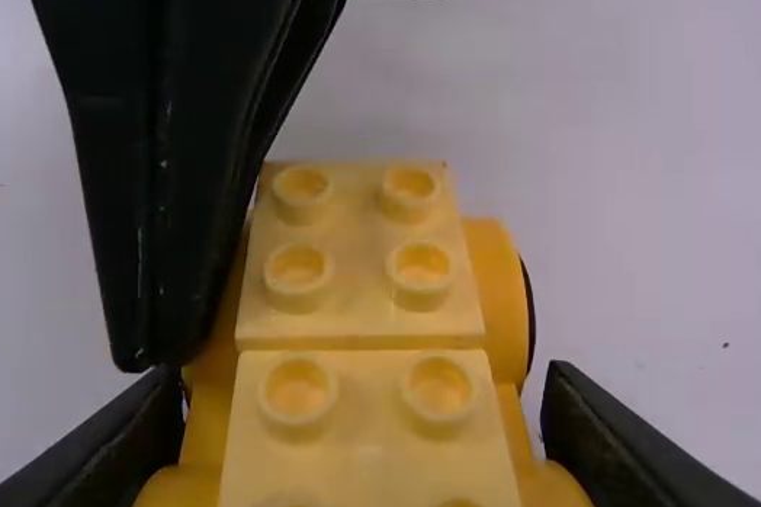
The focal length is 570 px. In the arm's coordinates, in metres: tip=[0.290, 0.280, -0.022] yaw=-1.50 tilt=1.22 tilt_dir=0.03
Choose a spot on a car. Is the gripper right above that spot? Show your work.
Car: at (368, 314)
Going straight down, the gripper lands at: (364, 397)
Offset right in the image ≈ -0.003 m
Offset up in the image ≈ -0.001 m
Image right, in the arm's axes = (cos(yaw), sin(yaw)) = (cos(-1.50), sin(-1.50)) = (0.071, -0.997)
Image up, in the arm's axes = (-sin(yaw), cos(yaw)) = (0.997, 0.071)
Move = offset right * image right + offset up * image up = -0.003 * (0.071, -0.997) + (-0.001) * (0.997, 0.071) = (-0.001, 0.003) m
New position = tip + move = (0.290, 0.280) + (-0.001, 0.003) = (0.289, 0.283) m
Distance to move = sqrt((-0.001)^2 + 0.003^2) = 0.003 m
Lined up (within 0.02 m)? 0.003 < 0.02, so yes
